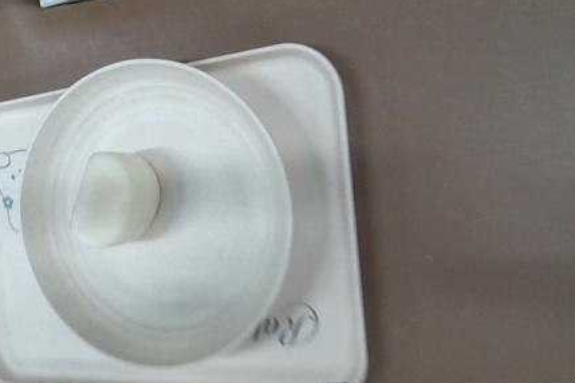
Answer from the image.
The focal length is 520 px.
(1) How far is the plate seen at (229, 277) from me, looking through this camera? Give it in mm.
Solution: 338 millimetres
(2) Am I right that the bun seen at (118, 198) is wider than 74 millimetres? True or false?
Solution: false
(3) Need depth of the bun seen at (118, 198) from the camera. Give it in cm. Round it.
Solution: 31 centimetres
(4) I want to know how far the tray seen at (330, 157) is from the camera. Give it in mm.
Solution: 307 millimetres
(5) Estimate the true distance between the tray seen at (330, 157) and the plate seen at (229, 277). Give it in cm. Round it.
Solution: 10 centimetres
